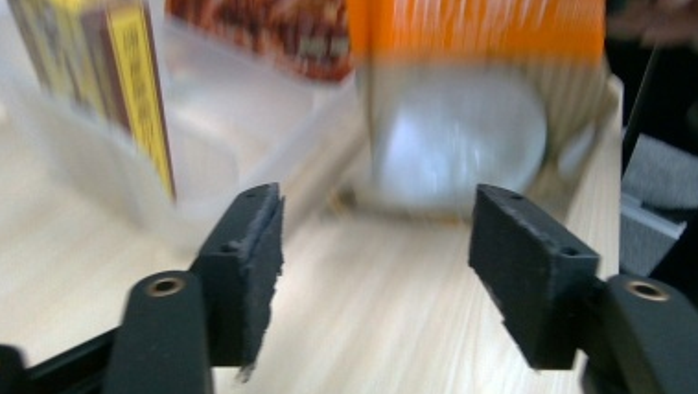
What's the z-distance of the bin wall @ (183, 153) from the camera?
From where the picture was taken, the bin wall @ (183, 153) is about 8.5in away.
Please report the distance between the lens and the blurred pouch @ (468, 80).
The distance between the lens and the blurred pouch @ (468, 80) is 6.7in.
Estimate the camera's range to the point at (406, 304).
The picture puts the point at (406, 304) at a depth of 9.0in.
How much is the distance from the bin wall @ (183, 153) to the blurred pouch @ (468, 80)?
The actual distance between the bin wall @ (183, 153) and the blurred pouch @ (468, 80) is close to 6.0in.
